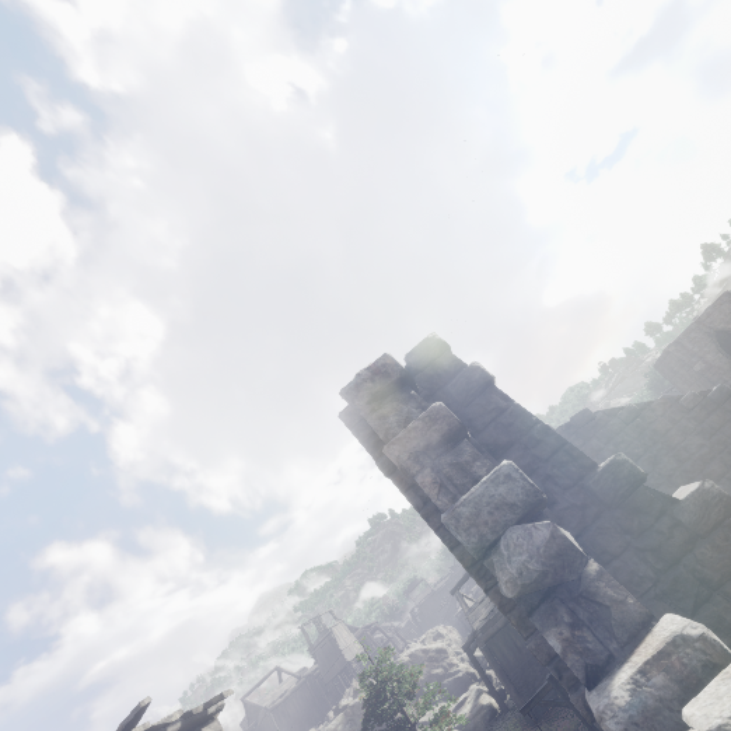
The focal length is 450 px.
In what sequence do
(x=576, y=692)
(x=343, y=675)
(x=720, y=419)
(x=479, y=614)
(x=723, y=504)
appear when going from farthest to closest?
(x=343, y=675)
(x=479, y=614)
(x=720, y=419)
(x=723, y=504)
(x=576, y=692)

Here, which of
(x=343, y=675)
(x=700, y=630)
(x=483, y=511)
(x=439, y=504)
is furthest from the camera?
(x=343, y=675)

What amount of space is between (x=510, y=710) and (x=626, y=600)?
3485 centimetres

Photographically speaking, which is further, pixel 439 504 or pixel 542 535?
pixel 439 504

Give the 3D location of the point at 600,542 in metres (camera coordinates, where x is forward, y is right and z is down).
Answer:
(5.62, 3.08, 2.33)

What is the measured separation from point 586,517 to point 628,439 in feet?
33.2

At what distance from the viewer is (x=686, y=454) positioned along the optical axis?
44.1ft

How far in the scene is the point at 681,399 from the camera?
46.2 ft

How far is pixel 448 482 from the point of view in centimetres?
398

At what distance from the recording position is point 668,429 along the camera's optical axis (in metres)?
13.9

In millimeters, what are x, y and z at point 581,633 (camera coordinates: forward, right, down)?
(2817, 1428, 1771)

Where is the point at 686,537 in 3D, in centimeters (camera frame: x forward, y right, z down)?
(532, 404, 217)

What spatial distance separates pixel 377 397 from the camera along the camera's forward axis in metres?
5.08

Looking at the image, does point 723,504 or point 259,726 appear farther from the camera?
point 259,726

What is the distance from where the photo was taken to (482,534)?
3.46 meters

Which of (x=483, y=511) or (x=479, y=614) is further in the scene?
(x=479, y=614)

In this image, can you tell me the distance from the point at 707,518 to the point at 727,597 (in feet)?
2.90

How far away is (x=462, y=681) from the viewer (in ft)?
122

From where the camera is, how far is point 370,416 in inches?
193

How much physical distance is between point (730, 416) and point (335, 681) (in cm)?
5444

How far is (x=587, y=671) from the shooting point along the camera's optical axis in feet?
8.76

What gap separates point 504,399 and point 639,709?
188 inches

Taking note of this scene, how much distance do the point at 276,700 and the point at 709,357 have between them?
2197 inches
